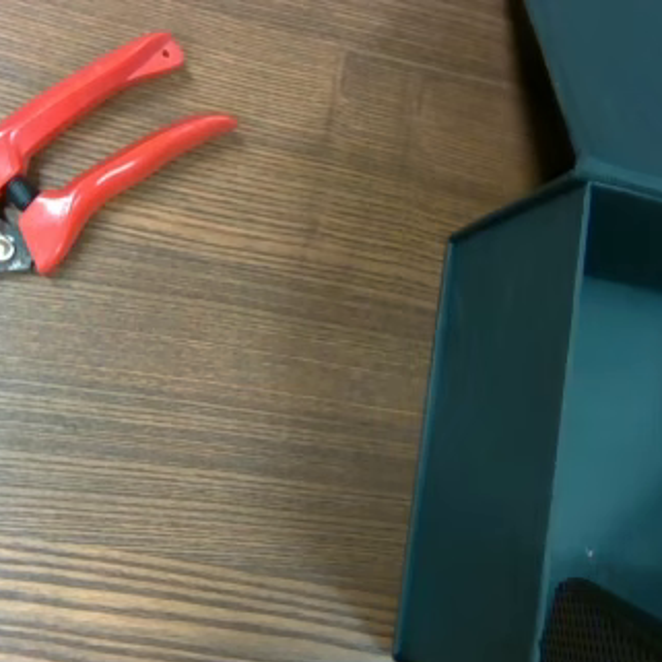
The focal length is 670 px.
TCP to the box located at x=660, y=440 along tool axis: 190 millimetres
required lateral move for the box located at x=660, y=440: right
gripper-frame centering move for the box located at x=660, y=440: 194 millimetres right; 90 millimetres down
